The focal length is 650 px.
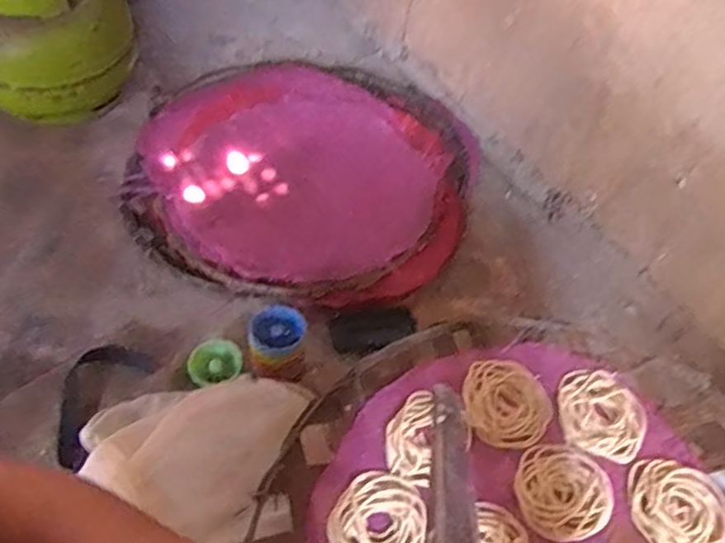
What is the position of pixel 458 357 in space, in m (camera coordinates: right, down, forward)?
(0.079, 0.071, 0.538)

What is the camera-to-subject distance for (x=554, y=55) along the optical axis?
2.883 feet

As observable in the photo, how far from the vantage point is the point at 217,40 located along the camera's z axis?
123.7 centimetres

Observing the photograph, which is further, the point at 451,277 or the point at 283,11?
the point at 283,11

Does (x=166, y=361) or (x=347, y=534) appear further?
(x=166, y=361)

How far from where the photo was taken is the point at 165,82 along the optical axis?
116.4 centimetres

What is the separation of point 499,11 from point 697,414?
63.2 cm

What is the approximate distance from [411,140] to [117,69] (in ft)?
1.49

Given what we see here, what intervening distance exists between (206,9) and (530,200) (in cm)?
70.9

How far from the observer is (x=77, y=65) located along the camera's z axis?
0.92m

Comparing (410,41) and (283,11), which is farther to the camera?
(283,11)

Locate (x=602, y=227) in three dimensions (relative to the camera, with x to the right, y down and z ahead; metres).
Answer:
(0.332, -0.061, 0.903)

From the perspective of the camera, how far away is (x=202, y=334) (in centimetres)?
83.2

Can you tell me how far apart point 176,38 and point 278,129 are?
14.10 inches

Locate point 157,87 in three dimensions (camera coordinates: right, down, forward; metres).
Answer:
(-0.355, -0.317, 1.128)

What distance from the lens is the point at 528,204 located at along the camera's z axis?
1.00 metres

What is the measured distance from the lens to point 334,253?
871 millimetres

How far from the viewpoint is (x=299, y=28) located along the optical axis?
4.141 feet

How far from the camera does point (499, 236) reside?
3.187 feet

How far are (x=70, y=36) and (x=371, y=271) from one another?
1.734 ft

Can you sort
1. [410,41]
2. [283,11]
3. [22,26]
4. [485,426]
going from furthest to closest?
1. [283,11]
2. [410,41]
3. [22,26]
4. [485,426]

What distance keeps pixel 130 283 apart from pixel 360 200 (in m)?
0.33

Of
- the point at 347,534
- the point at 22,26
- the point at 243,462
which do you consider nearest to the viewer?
the point at 347,534
